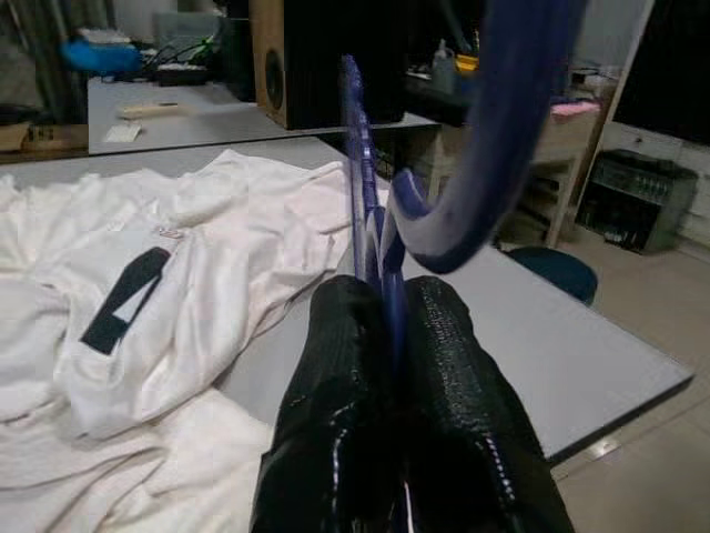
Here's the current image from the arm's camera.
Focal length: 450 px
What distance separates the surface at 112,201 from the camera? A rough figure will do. The distance between the lens and the surface at 112,201 is 52 centimetres.
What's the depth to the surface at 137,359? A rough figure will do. The estimated depth of the surface at 137,359 from the camera is 29 centimetres.
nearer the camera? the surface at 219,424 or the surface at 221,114 Of the surface at 219,424 and the surface at 221,114, the shallower in depth is the surface at 219,424.
